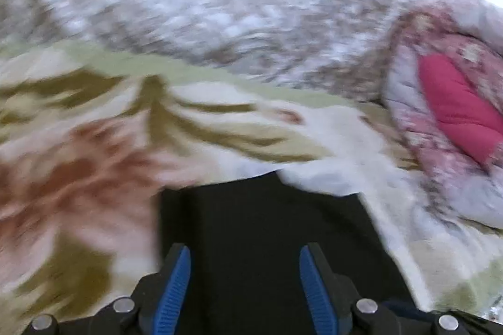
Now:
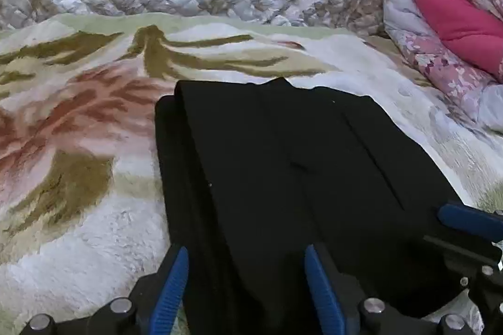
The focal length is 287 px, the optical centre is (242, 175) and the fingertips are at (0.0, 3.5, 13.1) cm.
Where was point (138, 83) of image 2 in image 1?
[139, 156]
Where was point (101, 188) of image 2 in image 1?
[103, 288]
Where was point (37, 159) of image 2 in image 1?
[38, 234]
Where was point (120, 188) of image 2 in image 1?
[121, 288]
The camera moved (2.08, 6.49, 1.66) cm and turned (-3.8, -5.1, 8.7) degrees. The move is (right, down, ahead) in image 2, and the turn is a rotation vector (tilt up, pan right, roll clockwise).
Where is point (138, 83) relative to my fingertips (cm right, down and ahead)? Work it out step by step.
Match in image 1: (139, 156)
Lens distortion: too large to triangulate
Estimated depth ≈ 25.1 cm
Right of the camera ≈ -10.0 cm
Down from the camera ≈ -8.8 cm
Offset = (right, down, depth) − fingertips = (-10.0, -8.8, 25.1) − (0.0, 3.5, 13.1) = (-10.0, -12.3, 12.0) cm
If I closed now, would that point be between the fingertips? no
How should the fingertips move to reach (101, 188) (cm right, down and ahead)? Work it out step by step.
Match in image 1: (103, 288)
Lens distortion: too large to triangulate
Estimated depth ≈ 15.5 cm
Right of the camera ≈ -8.4 cm
Down from the camera ≈ 0.8 cm
Offset = (right, down, depth) − fingertips = (-8.4, 0.8, 15.5) − (0.0, 3.5, 13.1) = (-8.4, -2.7, 2.4) cm
If I closed now, would that point be between the fingertips? no
